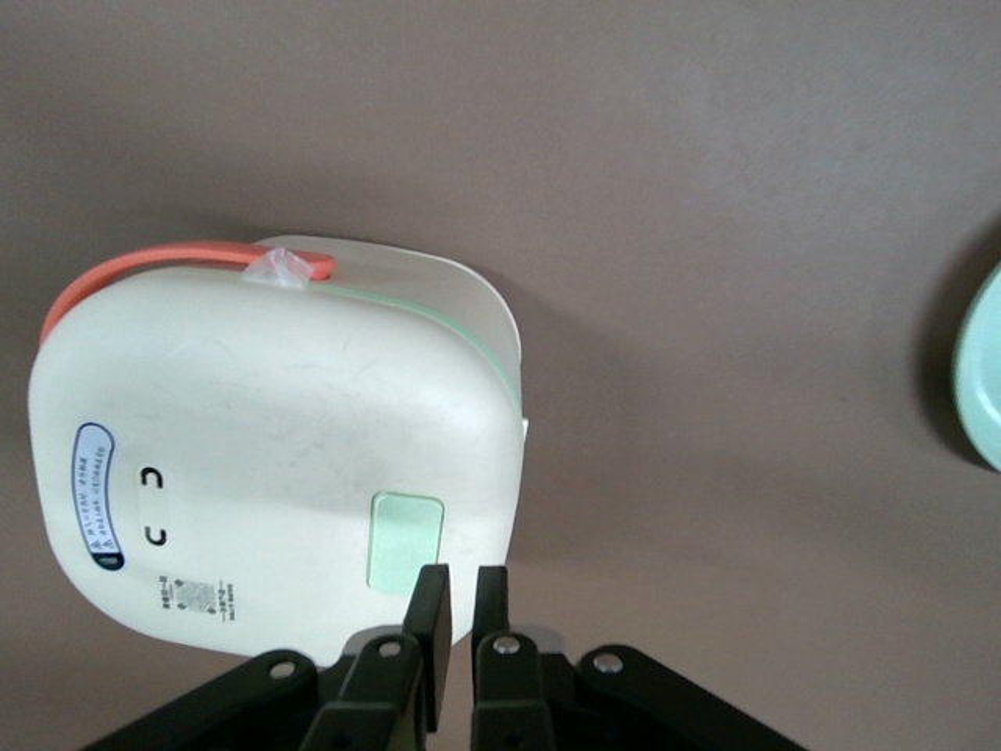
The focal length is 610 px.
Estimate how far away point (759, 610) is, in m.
0.445
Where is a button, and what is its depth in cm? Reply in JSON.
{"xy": [405, 540], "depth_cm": 22.0}
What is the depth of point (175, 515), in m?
0.220
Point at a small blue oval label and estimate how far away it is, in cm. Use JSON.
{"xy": [94, 488], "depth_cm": 21.8}
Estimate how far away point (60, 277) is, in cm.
38.1
